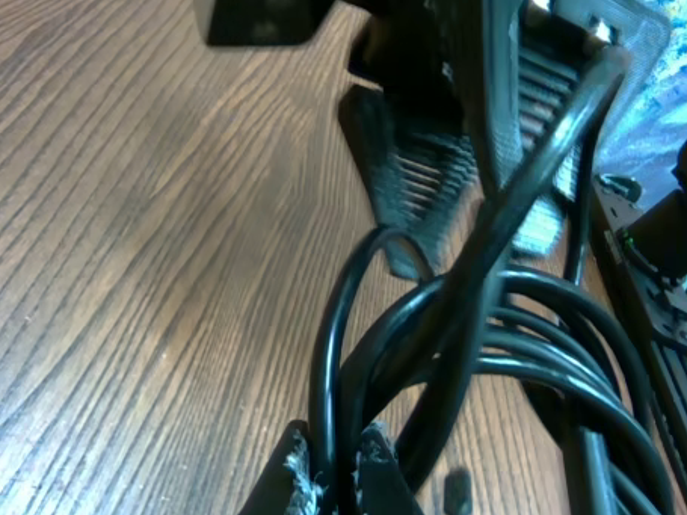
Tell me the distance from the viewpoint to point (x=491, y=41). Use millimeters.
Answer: 122
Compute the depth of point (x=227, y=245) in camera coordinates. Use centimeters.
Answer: 27.2
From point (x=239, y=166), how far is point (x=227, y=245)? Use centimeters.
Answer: 7.0
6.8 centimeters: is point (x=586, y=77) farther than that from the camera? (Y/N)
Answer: Y
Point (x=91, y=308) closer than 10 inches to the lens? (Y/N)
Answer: Y
